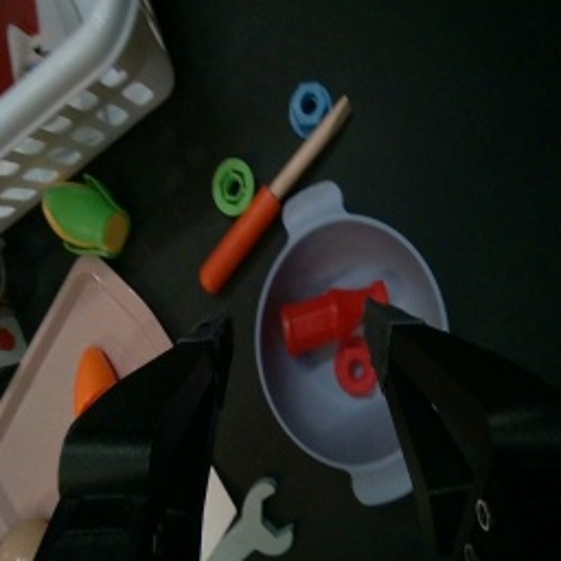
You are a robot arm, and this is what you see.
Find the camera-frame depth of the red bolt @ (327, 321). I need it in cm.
23.7
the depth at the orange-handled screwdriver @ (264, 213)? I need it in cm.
26.7
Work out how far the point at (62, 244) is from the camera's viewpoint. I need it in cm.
32.5
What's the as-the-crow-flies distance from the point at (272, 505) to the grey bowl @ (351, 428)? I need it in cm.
8.8
